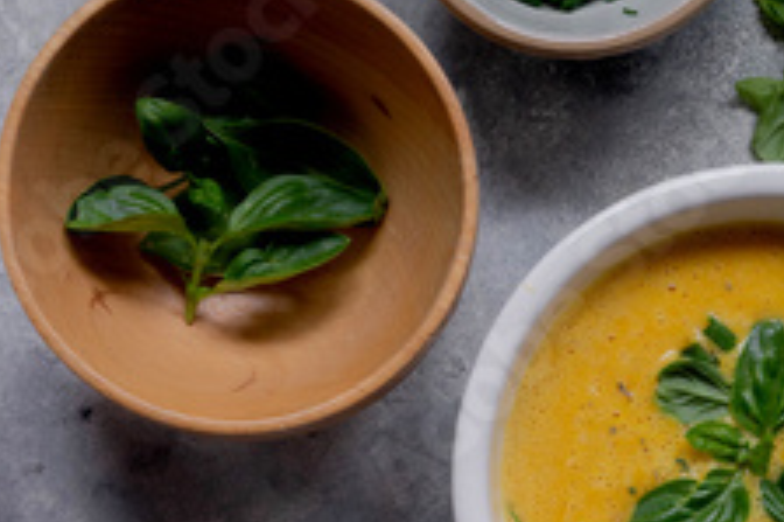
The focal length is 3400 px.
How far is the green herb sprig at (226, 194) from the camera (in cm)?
88.3
